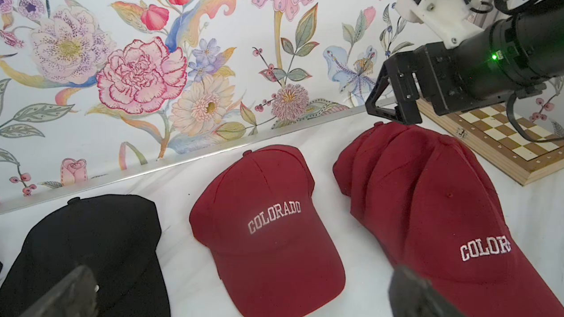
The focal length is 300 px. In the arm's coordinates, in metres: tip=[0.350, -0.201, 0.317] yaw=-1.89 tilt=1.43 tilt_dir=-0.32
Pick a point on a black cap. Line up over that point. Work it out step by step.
Black cap: at (97, 261)
Spot straight below the gripper: below the picture
Gap right in the picture ≈ -0.182 m
Gap up in the picture ≈ 0.148 m
Picture right, in the arm's axes = (cos(yaw), sin(yaw)) = (cos(-1.89), sin(-1.89)) = (-0.314, -0.949)
Picture up, in the arm's axes = (-sin(yaw), cos(yaw)) = (0.949, -0.314)
Move = gap right * picture right + gap up * picture up = -0.182 * (-0.314, -0.949) + 0.148 * (0.949, -0.314) = (0.198, 0.126) m
Target = tip + move = (0.350, -0.201) + (0.198, 0.126) = (0.548, -0.075) m
Distance to move = sqrt(0.198^2 + 0.126^2) = 0.235 m
Lined up already (within 0.02 m)? 0.235 >= 0.02, so no
